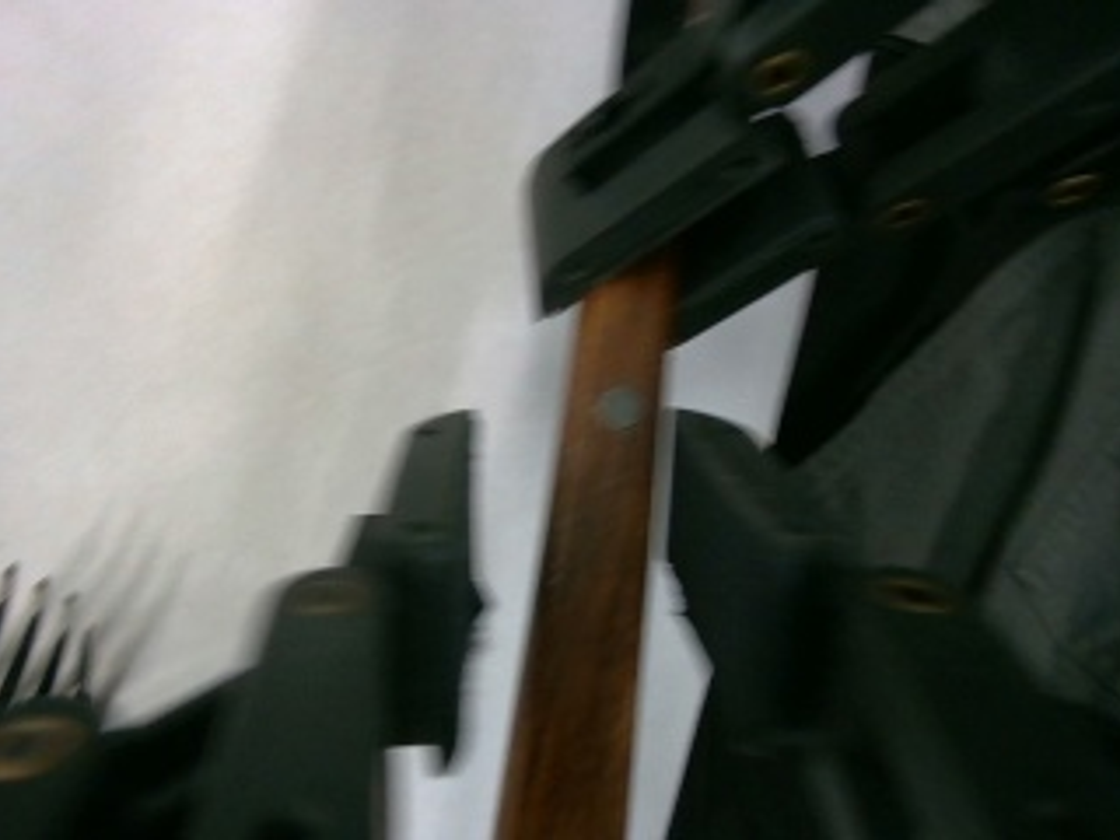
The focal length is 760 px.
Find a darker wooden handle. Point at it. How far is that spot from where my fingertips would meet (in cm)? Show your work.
Where the fingertips would meet: at (575, 471), depth ≈ 11.4 cm
Darker wooden handle: at (565, 792), depth ≈ 9.2 cm
Ahead = object depth − fingertip depth = 9.2 − 11.4 = -2.2 cm
Right of the fingertips ≈ -0.3 cm
Down from the fingertips ≈ 3.8 cm
Total distance = √(ahead² + right² + down²) = √((-2.2)² + (-0.3)² + 3.8²) = 4.4 cm
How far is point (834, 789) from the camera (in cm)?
6.2
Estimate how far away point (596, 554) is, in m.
0.084
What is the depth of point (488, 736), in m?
0.157
